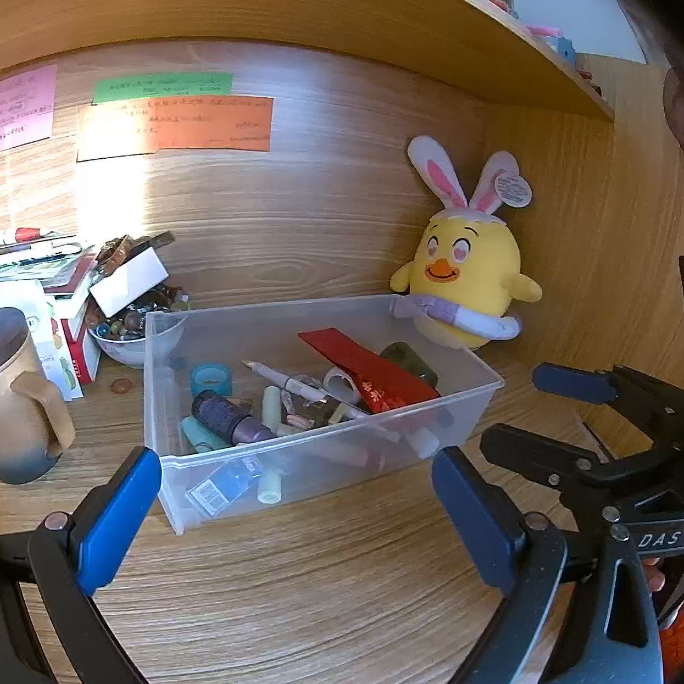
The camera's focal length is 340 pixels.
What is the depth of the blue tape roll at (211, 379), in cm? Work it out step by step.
Actual size: about 3.8 cm
Edges: (189, 379), (232, 380)
Apparent size = sqrt((232 - 189)^2 + (380 - 379)^2) = 43 px
Depth = focal length * actual size / apparent size = 340 * 3.8 / 43 = 30.0 cm
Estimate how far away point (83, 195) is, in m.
0.273
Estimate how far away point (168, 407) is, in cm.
26.2
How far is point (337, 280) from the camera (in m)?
0.441
